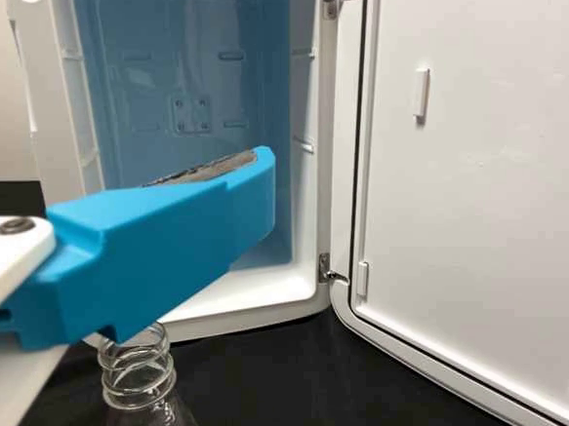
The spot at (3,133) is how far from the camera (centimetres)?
103.3 centimetres
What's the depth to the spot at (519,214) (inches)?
11.3 inches
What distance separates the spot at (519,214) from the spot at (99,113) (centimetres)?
47.0 centimetres
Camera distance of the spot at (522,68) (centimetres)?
26.8 centimetres
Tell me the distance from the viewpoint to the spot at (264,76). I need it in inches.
21.7 inches
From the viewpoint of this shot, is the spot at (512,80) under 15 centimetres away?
no
